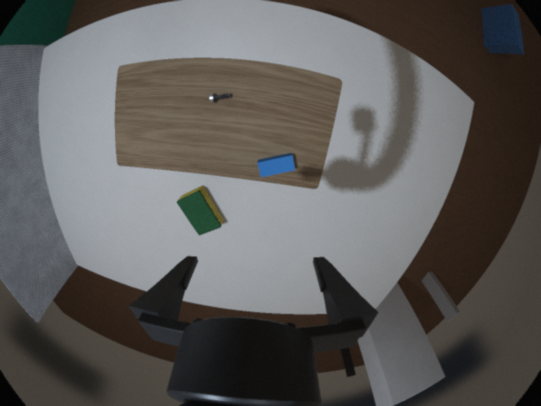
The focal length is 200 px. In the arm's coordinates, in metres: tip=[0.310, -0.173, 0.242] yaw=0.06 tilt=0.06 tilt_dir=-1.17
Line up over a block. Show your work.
Block: at (275, 165)
Spot straight below the gripper: (260, 153)
Error right in the image ≈ 0.030 m
Error up in the image ≈ -0.018 m
Image right, in the arm's axes = (cos(yaw), sin(yaw)) = (cos(0.06), sin(0.06)) = (0.998, 0.060)
Image up, in the arm's axes = (-sin(yaw), cos(yaw)) = (-0.060, 0.998)
Move = error right × image right + error up × image up = 0.030 × (0.998, 0.060) + (-0.018) × (-0.060, 0.998) = (0.031, -0.016) m
Goal = tip + move = (0.310, -0.173) + (0.031, -0.016) = (0.341, -0.189) m
Length of the move = √(0.031² + (-0.016)²) = 0.035 m
Already lined up (within 0.02 m)? 0.035 ≥ 0.02, so no
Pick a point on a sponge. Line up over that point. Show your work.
Sponge: at (200, 211)
Spot straight below the gripper: (260, 153)
Error right in the image ≈ -0.135 m
Error up in the image ≈ -0.114 m
Image right, in the arm's axes = (cos(yaw), sin(yaw)) = (cos(0.06), sin(0.06)) = (0.998, 0.060)
Image up, in the arm's axes = (-sin(yaw), cos(yaw)) = (-0.060, 0.998)
Move = error right × image right + error up × image up = -0.135 × (0.998, 0.060) + (-0.114) × (-0.060, 0.998) = (-0.128, -0.122) m
Goal = tip + move = (0.310, -0.173) + (-0.128, -0.122) = (0.182, -0.295) m
Length of the move = √((-0.128)² + (-0.122)²) = 0.177 m
Already lined up (within 0.02 m)? 0.177 ≥ 0.02, so no
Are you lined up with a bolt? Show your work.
Bolt: at (218, 96)
Spot straight below the gripper: (260, 153)
Error right in the image ≈ -0.079 m
Error up in the image ≈ 0.121 m
Image right, in the arm's axes = (cos(yaw), sin(yaw)) = (cos(0.06), sin(0.06)) = (0.998, 0.060)
Image up, in the arm's axes = (-sin(yaw), cos(yaw)) = (-0.060, 0.998)
Move = error right × image right + error up × image up = -0.079 × (0.998, 0.060) + 0.121 × (-0.060, 0.998) = (-0.086, 0.116) m
Goal = tip + move = (0.310, -0.173) + (-0.086, 0.116) = (0.224, -0.057) m
Length of the move = √((-0.086)² + 0.116²) = 0.144 m
Lined up (within 0.02 m)? 0.144 ≥ 0.02, so no
